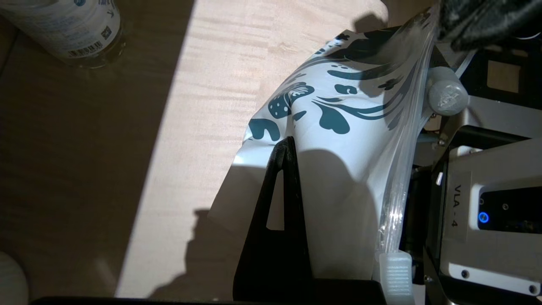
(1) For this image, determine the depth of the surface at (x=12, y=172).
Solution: About 0.227 meters.
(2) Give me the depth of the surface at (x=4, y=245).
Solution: About 0.216 meters.
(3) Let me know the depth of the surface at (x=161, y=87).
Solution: About 0.258 meters.
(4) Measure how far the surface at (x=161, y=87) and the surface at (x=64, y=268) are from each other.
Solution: About 0.171 meters.
